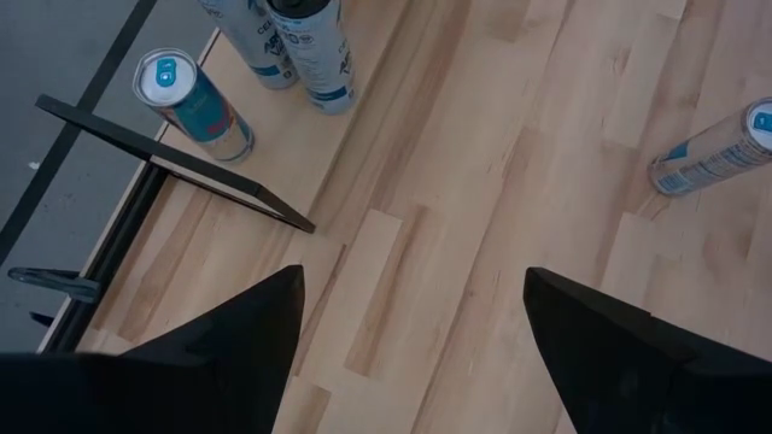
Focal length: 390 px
- If a scanner swept across the photo starting from its right edge, which would it reach first, the can near [175, 89] or the tall blue canned beverage near [730, 148]?
- the tall blue canned beverage
- In the camera view, which side of the tall blue canned beverage near [730, 148], left or right, faces away from the gripper?
- right
- Turned upside down, would this picture show the can near [175, 89] on the gripper's right?
- yes
